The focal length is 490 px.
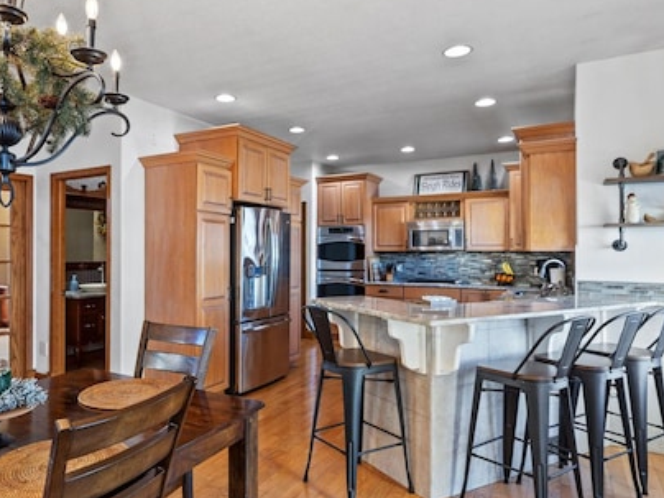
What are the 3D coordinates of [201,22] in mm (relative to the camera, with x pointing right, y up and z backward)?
(-775, 1333, -2817)

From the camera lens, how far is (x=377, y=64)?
3.60m

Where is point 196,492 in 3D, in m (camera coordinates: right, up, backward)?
(-0.75, -1.33, -2.62)

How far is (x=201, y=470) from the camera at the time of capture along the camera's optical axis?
9.47ft

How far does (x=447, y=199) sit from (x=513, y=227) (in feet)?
3.08

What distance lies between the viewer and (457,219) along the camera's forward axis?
671 centimetres

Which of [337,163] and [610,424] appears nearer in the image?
[610,424]

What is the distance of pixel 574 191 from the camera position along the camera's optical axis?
392cm

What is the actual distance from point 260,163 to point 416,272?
11.2ft

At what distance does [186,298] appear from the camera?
156 inches

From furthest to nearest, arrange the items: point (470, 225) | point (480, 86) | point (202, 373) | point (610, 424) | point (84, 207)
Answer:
point (470, 225)
point (84, 207)
point (480, 86)
point (610, 424)
point (202, 373)

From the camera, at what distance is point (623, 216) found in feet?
11.5

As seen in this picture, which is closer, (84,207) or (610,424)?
(610,424)

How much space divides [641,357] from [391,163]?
5.10 m

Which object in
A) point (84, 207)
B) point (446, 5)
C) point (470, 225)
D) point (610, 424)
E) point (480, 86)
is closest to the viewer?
point (446, 5)

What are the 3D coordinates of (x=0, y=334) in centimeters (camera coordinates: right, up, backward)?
(-306, -79, -422)

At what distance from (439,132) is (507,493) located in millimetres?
3915

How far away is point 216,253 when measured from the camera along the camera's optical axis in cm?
412

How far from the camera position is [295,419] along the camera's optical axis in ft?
12.5

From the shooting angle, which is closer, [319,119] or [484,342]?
[484,342]

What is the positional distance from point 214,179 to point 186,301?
3.44ft

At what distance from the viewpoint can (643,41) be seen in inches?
132

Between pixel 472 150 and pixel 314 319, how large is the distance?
15.7 ft
